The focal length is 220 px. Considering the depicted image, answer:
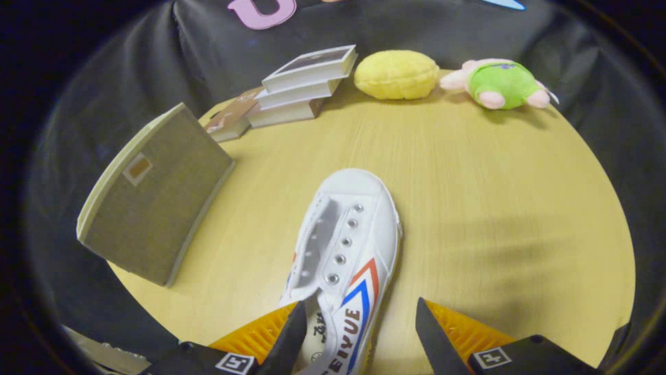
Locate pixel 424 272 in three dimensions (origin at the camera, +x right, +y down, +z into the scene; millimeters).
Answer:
(83, 88, 180)

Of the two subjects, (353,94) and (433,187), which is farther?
(353,94)

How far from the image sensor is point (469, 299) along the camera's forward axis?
0.487 feet

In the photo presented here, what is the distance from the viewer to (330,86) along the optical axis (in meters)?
0.40

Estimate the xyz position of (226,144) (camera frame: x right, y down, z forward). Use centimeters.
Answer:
(-25.4, -12.4, 48.5)

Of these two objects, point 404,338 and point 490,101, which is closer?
point 404,338

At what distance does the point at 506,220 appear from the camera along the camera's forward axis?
0.18 m

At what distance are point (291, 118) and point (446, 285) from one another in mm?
424

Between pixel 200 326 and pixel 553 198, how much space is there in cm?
49.3

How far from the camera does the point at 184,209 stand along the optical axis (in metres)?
0.31

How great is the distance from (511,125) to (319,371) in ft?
1.48

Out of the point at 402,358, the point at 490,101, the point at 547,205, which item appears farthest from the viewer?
the point at 490,101

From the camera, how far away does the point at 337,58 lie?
1.273ft

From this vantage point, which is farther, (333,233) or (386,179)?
(386,179)

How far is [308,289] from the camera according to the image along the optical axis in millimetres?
157

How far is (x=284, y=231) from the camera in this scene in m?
0.26

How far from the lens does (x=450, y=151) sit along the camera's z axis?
0.898 ft

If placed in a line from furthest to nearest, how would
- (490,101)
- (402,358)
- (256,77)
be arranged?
1. (256,77)
2. (490,101)
3. (402,358)

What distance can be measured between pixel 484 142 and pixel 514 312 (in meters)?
0.26

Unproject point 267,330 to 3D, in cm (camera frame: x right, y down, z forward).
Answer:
(-3.9, 8.6, 9.5)

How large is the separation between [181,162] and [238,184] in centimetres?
11.2

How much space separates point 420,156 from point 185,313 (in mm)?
417

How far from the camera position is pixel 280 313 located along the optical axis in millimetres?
117
